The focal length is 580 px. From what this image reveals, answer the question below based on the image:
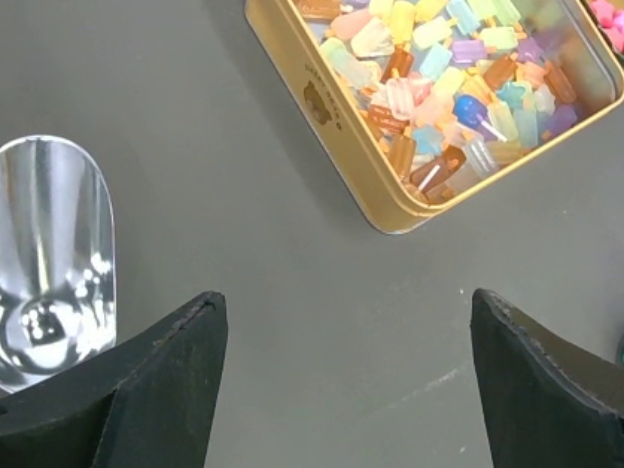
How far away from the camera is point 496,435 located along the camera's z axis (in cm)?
12.1

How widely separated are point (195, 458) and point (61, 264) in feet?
0.58

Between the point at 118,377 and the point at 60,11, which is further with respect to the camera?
the point at 60,11

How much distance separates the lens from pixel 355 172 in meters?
0.34

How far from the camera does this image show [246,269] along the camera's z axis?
1.080 feet

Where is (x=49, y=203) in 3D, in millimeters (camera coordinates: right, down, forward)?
(-115, -13, 260)

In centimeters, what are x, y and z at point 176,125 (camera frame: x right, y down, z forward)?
(-7.7, -6.2, 33.7)

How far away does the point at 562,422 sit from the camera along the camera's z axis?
83mm

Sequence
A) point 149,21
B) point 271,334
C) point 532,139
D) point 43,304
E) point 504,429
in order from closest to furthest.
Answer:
point 504,429, point 43,304, point 271,334, point 149,21, point 532,139

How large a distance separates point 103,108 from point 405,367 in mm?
226

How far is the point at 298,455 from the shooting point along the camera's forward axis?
1.029 feet

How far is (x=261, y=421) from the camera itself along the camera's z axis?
313 mm

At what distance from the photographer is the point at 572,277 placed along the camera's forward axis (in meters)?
0.38

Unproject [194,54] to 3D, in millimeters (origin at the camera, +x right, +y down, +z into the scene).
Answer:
(-70, -107, 349)

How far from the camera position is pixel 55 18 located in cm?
33.3

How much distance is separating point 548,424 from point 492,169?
29.4 centimetres

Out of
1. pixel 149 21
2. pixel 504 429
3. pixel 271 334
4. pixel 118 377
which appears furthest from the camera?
pixel 149 21

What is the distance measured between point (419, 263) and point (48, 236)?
20.5 cm

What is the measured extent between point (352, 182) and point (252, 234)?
0.221 ft

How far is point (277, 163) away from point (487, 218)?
141 mm

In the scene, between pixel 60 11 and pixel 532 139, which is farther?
pixel 532 139

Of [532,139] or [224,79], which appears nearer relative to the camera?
[224,79]

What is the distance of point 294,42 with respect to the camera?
1.067ft
